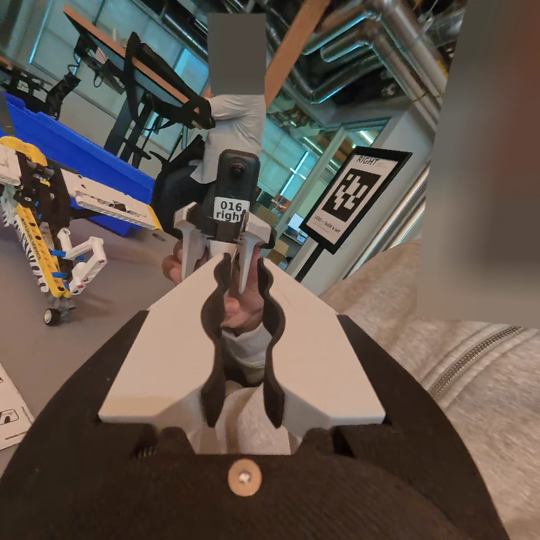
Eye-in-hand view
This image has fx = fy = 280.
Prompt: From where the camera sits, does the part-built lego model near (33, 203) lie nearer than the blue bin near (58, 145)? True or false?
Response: True.

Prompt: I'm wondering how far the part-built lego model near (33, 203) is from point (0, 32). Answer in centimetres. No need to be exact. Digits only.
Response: 710

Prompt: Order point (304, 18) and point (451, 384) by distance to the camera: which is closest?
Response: point (451, 384)

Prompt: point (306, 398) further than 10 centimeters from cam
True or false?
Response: False.

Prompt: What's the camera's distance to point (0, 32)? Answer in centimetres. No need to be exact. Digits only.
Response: 452

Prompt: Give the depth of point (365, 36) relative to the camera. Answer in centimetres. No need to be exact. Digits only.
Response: 243

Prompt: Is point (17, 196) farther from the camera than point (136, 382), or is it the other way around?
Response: point (17, 196)

